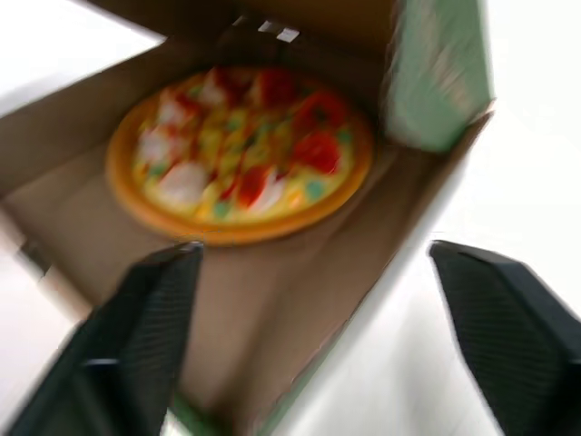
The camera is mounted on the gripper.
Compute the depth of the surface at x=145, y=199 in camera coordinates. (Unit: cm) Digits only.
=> 20.2
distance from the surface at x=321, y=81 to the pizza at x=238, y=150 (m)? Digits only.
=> 0.089
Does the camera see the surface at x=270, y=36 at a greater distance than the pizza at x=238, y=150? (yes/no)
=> Yes
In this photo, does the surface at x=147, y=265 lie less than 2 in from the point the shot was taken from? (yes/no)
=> No
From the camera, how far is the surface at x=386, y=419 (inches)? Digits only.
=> 5.4
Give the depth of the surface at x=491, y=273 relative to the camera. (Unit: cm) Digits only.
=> 7.4
